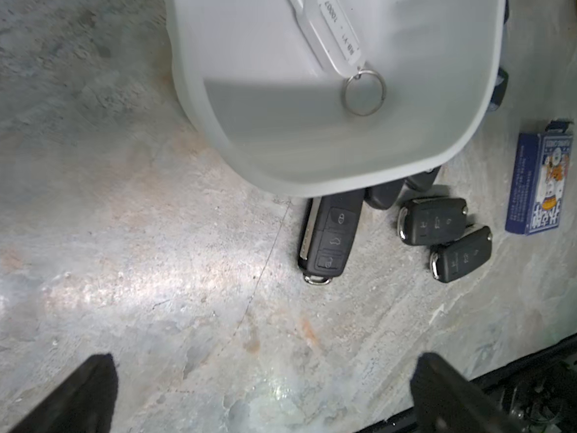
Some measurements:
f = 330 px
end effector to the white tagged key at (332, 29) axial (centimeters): 13.5
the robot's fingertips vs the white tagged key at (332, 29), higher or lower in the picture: lower
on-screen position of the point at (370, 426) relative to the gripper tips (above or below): below
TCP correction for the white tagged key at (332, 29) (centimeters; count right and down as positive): 3.9, -7.5
